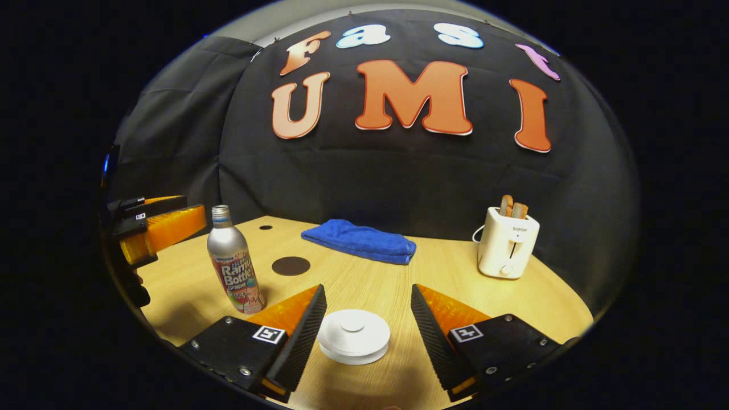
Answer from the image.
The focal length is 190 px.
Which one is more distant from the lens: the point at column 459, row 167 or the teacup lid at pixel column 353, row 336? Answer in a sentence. Of the point at column 459, row 167 and the teacup lid at pixel column 353, row 336, the one sitting further away is the point at column 459, row 167.
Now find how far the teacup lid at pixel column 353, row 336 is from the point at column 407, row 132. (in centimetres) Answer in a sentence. A string stretched from the point at column 407, row 132 to the teacup lid at pixel column 353, row 336 would measure 58.5 cm.
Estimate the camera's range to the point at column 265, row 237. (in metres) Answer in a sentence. The point at column 265, row 237 appears at a camera distance of 0.576 m.
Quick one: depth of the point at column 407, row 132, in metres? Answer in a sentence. The depth of the point at column 407, row 132 is 0.520 m.
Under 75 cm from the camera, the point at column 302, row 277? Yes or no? Yes
